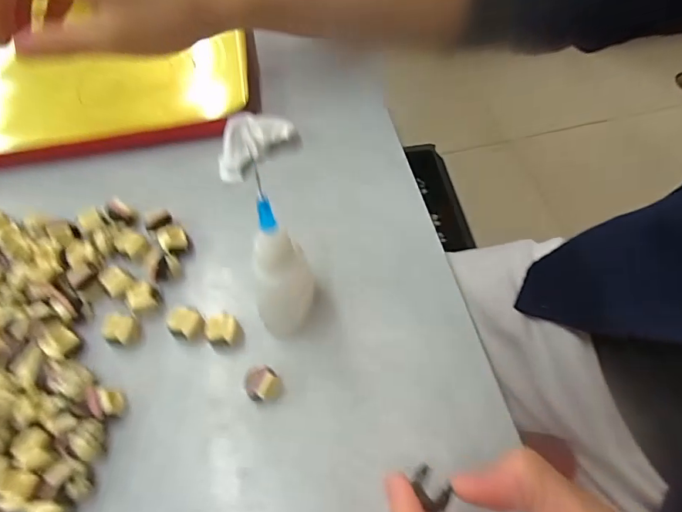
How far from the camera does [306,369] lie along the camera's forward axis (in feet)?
0.714

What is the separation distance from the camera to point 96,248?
24.3 cm

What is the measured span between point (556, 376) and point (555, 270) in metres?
0.094

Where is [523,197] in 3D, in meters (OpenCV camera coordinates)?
(0.517, -0.168, 1.278)

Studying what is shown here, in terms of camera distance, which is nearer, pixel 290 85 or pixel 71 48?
pixel 71 48

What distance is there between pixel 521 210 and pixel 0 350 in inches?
50.24

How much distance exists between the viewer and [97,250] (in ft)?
0.799

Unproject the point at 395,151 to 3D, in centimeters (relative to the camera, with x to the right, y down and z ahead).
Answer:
(3.5, -6.8, 28.8)

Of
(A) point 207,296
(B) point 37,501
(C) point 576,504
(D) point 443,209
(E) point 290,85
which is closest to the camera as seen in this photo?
(C) point 576,504

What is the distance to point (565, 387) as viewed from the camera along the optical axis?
366 millimetres

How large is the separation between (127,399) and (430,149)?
3.506 feet

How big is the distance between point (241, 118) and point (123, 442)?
0.638 feet

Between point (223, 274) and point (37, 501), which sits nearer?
point (37, 501)

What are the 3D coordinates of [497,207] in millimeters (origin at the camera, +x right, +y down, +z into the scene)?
(451, -141, 1291)

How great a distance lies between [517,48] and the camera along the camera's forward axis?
34.7cm

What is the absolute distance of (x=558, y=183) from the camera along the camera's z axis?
1243 mm

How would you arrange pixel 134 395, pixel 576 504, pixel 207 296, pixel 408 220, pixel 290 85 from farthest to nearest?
pixel 290 85, pixel 408 220, pixel 207 296, pixel 134 395, pixel 576 504

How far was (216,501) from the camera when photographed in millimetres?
191

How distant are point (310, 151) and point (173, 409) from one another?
177 mm

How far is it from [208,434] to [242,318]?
5.7 cm

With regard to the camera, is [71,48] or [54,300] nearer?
[54,300]

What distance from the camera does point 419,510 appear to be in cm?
15.3

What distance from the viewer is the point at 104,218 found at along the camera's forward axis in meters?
0.254
